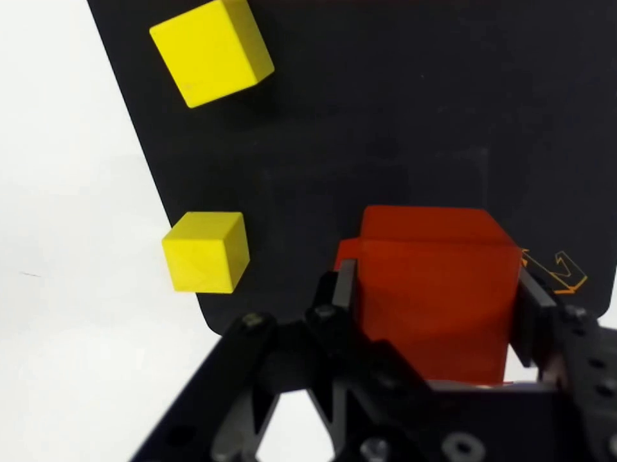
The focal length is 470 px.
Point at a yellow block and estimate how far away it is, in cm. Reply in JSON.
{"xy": [205, 241], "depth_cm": 34.0}
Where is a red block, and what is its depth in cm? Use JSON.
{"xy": [437, 254], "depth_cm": 15.1}
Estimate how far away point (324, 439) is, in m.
0.517
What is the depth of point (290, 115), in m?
0.344
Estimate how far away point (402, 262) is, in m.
0.153
